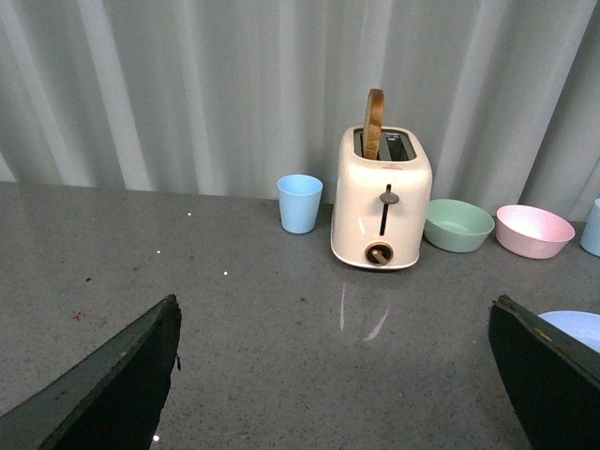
- the light blue plate depth value: 17.7 inches
- the toaster width estimate: 5.0 inches
